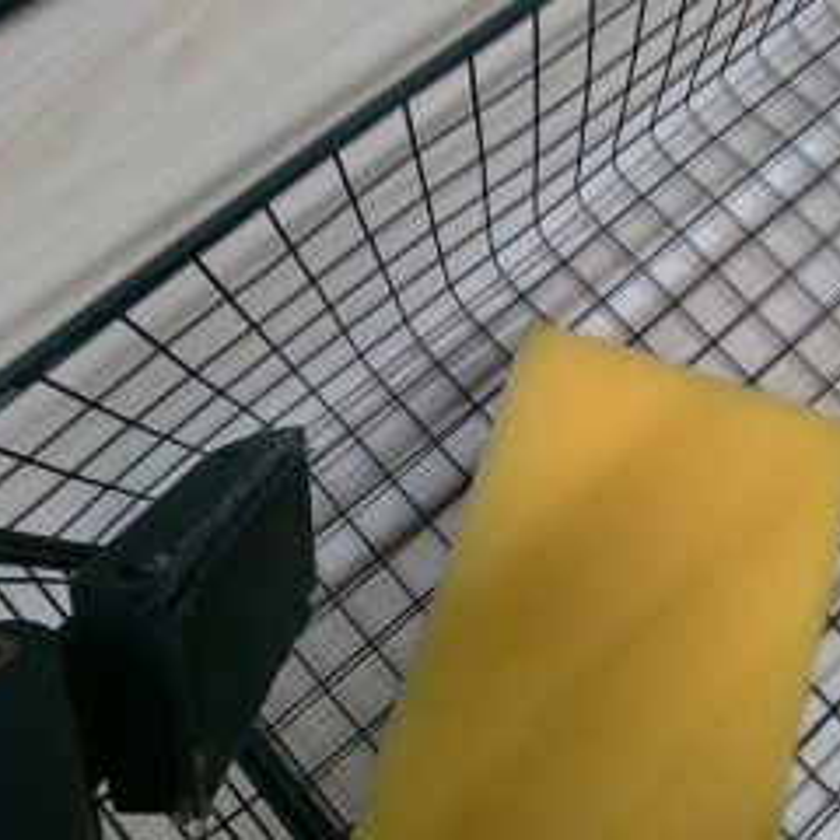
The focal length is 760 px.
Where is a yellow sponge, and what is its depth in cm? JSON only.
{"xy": [596, 719], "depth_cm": 12.9}
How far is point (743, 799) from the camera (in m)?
0.127
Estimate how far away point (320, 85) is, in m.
0.198
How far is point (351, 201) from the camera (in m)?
0.124
